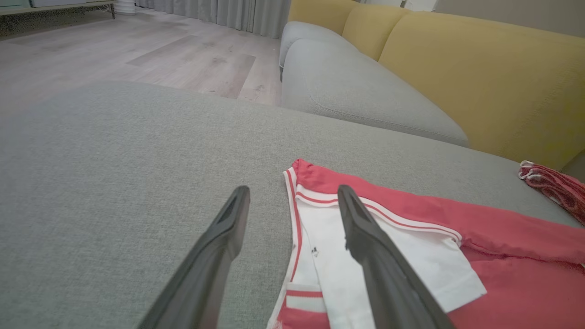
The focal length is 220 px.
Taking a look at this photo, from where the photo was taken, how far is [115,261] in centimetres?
15.0

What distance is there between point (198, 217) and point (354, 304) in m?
0.138

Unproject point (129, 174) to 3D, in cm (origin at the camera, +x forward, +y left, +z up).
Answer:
(20.7, 15.5, 0.0)

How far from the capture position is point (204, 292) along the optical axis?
0.062m

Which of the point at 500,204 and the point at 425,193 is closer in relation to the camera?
the point at 425,193

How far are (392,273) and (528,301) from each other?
0.757 feet

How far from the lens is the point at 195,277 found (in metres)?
0.063

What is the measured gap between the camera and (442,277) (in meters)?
0.176

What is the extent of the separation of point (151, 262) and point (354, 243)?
0.147m

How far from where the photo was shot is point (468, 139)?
2.444ft

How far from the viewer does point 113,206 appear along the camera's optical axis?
17.9 centimetres

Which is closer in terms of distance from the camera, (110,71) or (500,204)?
(500,204)

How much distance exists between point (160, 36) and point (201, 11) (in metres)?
1.459

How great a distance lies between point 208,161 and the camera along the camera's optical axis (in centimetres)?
24.3

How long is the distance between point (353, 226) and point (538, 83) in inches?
33.51

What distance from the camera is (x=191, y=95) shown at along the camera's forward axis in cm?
37.5

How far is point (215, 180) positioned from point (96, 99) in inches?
9.84

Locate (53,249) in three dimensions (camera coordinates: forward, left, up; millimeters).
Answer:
(146, 167, -52)

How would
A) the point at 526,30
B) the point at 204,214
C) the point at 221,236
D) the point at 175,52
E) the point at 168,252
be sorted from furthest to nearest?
the point at 175,52, the point at 526,30, the point at 204,214, the point at 168,252, the point at 221,236

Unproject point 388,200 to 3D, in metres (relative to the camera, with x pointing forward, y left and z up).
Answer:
(0.241, -0.104, -0.028)

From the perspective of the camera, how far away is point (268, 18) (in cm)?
309.5

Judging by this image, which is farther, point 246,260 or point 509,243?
point 509,243

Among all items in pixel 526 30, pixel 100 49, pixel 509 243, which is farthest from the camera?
pixel 100 49
